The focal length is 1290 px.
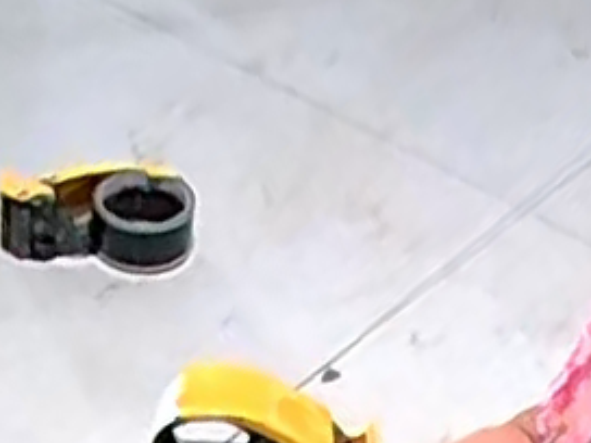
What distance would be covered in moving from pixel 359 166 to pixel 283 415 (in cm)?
75.5

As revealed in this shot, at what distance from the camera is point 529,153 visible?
2030mm

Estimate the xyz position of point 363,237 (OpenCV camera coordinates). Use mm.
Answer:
(85, 21, 1609)

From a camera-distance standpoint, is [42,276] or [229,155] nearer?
[42,276]

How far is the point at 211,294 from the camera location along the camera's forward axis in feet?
4.414

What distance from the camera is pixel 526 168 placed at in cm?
197.4

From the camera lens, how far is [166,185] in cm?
148.4

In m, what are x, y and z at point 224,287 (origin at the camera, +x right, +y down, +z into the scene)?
(-0.072, 0.068, 1.317)

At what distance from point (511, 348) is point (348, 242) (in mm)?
290

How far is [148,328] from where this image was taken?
1.294 meters

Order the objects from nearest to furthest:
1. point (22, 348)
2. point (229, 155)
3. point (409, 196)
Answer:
point (22, 348), point (229, 155), point (409, 196)

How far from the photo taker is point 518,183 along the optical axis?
6.382 ft

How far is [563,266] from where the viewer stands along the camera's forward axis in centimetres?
148.3

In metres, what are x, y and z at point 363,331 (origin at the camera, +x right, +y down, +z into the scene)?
(0.068, 0.110, 1.287)

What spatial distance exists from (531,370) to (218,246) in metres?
0.366

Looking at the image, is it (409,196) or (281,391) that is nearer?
(281,391)

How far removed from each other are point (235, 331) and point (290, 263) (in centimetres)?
22.1

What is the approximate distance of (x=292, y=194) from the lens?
5.136 ft

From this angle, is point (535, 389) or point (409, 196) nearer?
point (535, 389)

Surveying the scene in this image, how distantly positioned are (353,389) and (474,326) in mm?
218

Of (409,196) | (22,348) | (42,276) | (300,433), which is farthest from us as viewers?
(409,196)

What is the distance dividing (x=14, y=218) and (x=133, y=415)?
31.2cm

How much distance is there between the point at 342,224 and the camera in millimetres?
1592
